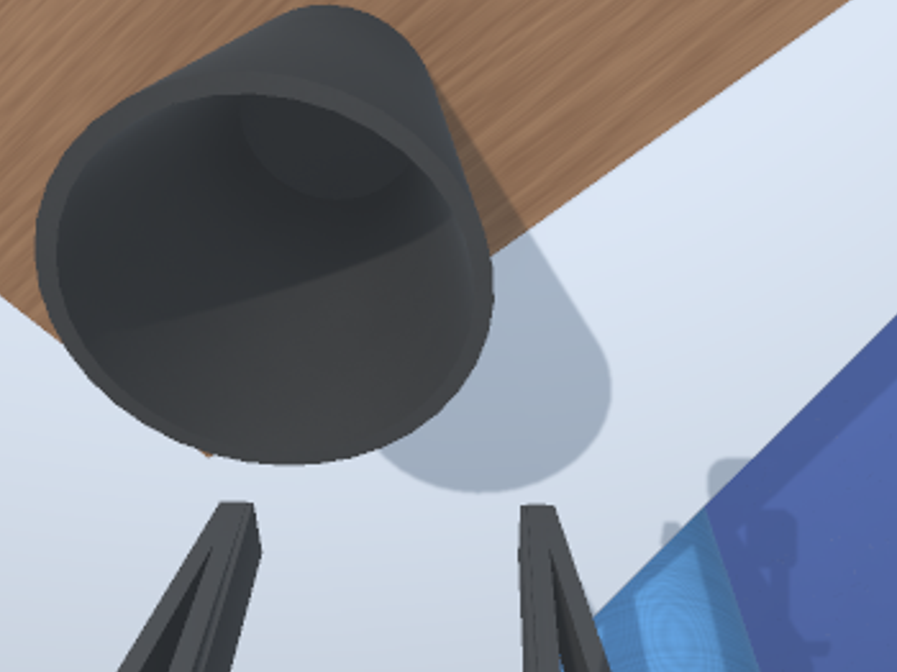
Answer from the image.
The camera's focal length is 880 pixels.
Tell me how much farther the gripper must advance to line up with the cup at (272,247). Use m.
0.089 m.
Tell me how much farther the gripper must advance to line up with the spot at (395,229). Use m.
0.093 m.
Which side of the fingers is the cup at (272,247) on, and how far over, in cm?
Left: 3.3 cm.
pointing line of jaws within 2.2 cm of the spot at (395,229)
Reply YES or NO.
YES.
